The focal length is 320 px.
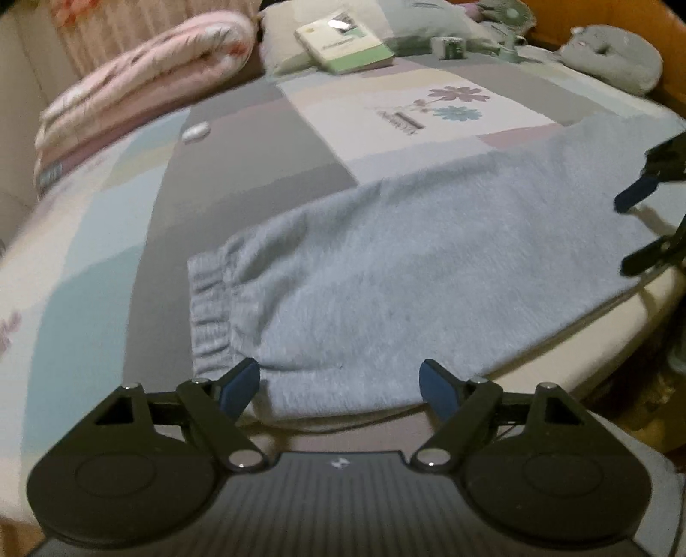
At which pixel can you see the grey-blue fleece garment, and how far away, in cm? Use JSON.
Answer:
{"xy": [407, 266], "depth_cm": 21.4}

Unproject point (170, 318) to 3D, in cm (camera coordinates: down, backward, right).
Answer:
(2.4, -23.2, -13.7)

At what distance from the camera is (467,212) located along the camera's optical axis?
0.784ft

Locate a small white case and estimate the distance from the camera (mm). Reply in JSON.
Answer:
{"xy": [195, 130], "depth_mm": 490}

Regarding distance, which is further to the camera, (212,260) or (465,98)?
(465,98)

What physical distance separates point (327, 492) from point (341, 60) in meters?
0.819

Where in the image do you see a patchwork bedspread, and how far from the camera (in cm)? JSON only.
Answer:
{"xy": [240, 171], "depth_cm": 36.4}

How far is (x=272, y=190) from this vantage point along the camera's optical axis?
31.6cm

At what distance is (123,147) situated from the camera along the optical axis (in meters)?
0.658

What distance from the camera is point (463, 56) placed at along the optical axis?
24.68 inches

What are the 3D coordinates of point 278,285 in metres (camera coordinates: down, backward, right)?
(-0.002, -0.212, -0.041)

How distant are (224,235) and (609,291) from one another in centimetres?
32.7

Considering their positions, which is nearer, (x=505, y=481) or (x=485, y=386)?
(x=505, y=481)

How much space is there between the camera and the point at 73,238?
0.380 metres

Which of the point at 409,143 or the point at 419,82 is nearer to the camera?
the point at 409,143

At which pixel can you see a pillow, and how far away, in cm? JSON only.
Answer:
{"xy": [411, 21], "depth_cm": 64.4}

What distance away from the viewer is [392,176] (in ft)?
0.962

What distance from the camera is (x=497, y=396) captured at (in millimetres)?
86

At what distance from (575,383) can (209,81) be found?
102.0 centimetres

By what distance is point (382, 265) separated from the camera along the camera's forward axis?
0.218 metres

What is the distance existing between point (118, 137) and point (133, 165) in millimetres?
457

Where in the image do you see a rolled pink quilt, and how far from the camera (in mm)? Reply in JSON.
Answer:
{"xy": [142, 86], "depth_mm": 676}
